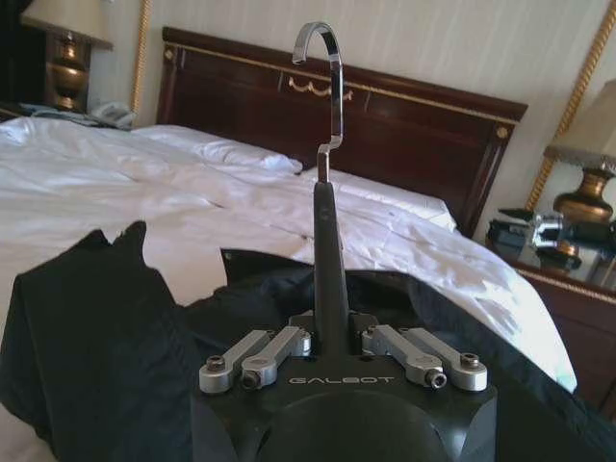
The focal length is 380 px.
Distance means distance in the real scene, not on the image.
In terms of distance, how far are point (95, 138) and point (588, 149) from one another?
6.030 ft

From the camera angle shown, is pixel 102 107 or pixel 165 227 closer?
pixel 165 227

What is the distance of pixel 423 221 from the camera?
1260 mm

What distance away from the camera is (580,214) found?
5.207ft

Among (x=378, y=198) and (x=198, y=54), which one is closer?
(x=378, y=198)

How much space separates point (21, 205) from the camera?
0.739 meters

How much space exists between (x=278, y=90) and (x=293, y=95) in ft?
0.285

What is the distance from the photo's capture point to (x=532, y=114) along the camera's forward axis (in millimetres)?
1743

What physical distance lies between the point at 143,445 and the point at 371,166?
186.0 cm

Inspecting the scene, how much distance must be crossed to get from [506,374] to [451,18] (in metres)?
1.795

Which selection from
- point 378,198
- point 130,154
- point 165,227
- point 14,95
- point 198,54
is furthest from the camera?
point 14,95

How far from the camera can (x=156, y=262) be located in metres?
0.666

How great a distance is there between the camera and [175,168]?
46.89 inches

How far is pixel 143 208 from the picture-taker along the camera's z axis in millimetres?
895

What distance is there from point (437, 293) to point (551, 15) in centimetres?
171.6

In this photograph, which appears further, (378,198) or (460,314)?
(378,198)

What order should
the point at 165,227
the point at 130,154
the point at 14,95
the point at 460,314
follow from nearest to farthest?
the point at 460,314
the point at 165,227
the point at 130,154
the point at 14,95

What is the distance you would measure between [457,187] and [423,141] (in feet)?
0.937

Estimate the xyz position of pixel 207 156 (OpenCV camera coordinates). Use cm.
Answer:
(-48.8, -37.8, 180.6)

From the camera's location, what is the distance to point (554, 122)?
172.1cm

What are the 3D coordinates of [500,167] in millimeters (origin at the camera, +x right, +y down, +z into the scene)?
(920, -328, 1829)

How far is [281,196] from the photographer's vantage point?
3.699ft

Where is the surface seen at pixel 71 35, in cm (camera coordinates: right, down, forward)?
(-132.8, -111.8, 209.5)
